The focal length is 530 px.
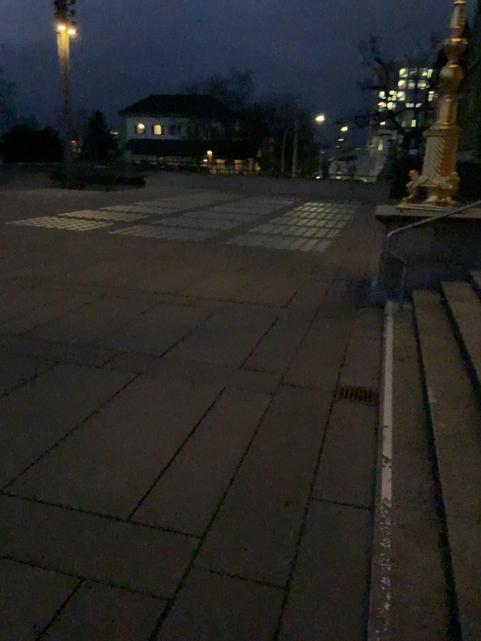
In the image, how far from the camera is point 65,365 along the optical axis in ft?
14.6

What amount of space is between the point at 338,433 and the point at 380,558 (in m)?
1.29

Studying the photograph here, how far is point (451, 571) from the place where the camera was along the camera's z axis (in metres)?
2.14

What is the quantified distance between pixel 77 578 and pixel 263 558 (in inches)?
31.8

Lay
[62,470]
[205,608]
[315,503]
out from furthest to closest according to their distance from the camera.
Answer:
[62,470]
[315,503]
[205,608]

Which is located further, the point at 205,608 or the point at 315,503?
the point at 315,503

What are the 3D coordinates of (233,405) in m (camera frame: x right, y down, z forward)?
(-0.05, 0.67, 3.90)

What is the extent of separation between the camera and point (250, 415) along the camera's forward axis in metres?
3.77

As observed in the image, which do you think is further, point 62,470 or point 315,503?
point 62,470

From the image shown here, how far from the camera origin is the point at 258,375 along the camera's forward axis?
4.45 m

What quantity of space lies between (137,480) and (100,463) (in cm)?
29

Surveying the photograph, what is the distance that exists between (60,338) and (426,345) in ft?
10.8

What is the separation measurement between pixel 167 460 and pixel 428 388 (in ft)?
6.25

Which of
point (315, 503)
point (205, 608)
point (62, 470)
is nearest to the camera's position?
point (205, 608)

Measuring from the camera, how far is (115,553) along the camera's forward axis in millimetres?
2408

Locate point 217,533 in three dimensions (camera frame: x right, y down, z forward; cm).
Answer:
(-10, 106, 257)

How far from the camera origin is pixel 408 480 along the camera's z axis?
2779mm

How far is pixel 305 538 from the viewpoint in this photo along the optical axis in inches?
101

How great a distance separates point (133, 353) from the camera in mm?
4773

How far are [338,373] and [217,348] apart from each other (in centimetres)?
114

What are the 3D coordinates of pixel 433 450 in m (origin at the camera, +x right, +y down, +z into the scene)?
(1.09, 0.77, 3.00)

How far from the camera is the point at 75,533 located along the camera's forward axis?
2.52 meters
